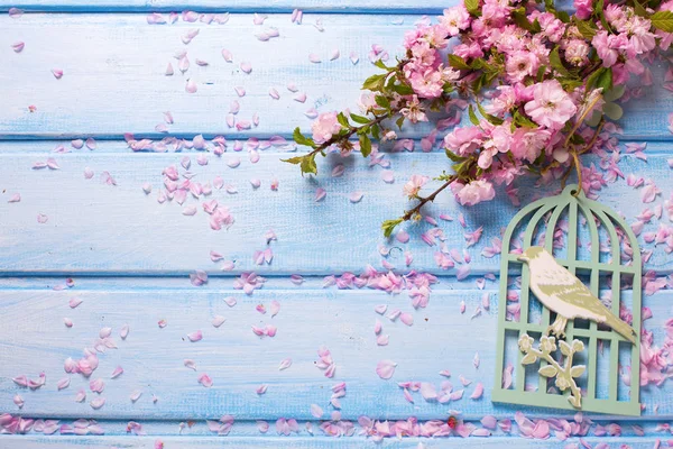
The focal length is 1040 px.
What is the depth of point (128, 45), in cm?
73.8
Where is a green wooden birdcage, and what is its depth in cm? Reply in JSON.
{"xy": [598, 277], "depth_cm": 70.7}
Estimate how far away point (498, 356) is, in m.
0.71
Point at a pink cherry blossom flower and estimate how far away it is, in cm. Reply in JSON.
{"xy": [550, 104], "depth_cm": 67.5}
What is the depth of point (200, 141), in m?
0.73
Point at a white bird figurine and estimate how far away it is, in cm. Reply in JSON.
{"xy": [568, 294], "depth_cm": 69.7}
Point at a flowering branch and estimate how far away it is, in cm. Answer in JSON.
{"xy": [553, 365], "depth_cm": 69.6}
